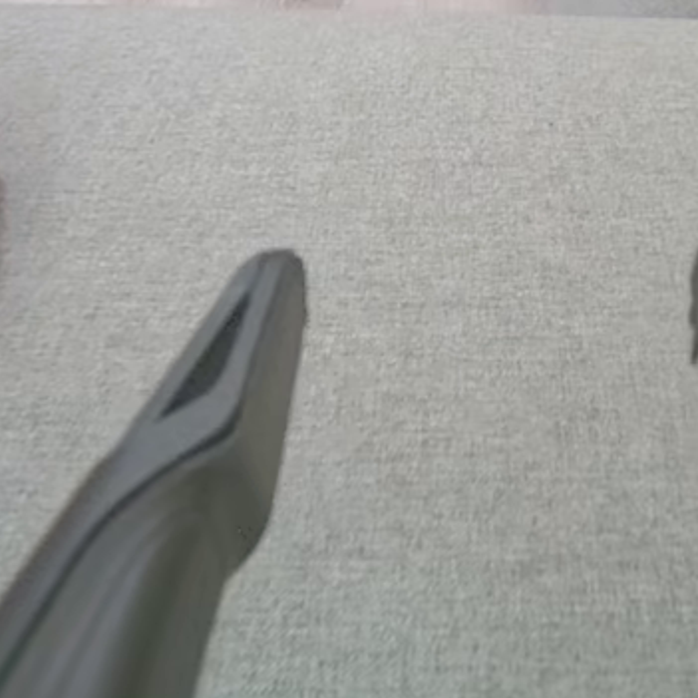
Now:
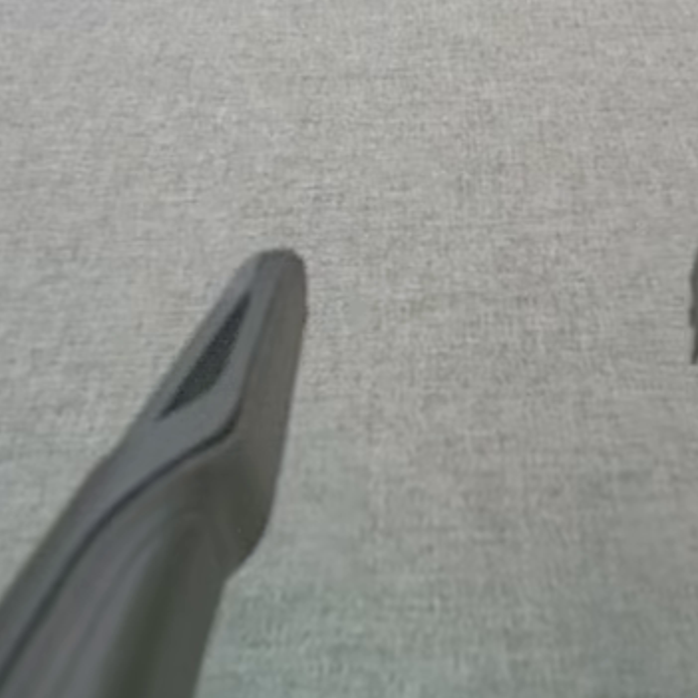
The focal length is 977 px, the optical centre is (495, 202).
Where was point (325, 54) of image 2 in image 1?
[421, 278]
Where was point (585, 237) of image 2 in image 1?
[678, 495]
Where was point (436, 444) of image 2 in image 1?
out of view
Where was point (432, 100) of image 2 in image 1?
[525, 334]
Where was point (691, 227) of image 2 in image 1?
out of view
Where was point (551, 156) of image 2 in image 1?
[641, 401]
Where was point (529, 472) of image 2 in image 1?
out of view
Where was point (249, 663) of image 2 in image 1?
out of view
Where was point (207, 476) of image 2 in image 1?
on the gripper
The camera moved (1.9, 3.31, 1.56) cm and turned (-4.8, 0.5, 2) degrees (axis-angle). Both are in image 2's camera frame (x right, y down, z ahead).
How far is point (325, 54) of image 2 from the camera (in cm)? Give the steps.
Match in image 1: (421, 278)
Lens distortion: small
Without the rotation = (421, 278) rotated by (4.8, -0.5, -2) degrees = (414, 199)
Shift in y = 199 − 54 = 145 px
Pixels from centre = 199 − 202 = -3 px
Depth = (focal length × move down − pixels from centre × move ahead) ÷ shift = (977 × 3.31 − (-3) × 1.56) ÷ 145 = (3233.87 − (-4.68)) ÷ 145 = 3238.55 ÷ 145 = 22.3 cm
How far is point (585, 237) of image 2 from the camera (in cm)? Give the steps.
Match in image 1: (678, 495)
Lens distortion: small
Without the rotation = (678, 495) rotated by (4.8, -0.5, -2) degrees = (674, 401)
Shift in y = 401 − 237 = 164 px
Pixels from centre = 401 − 202 = 199 px
Depth = (focal length × move down − pixels from centre × move ahead) ÷ shift = (977 × 3.31 − 199 × 1.56) ÷ 164 = (3233.87 − 310.44) ÷ 164 = 2923.43 ÷ 164 = 17.8 cm
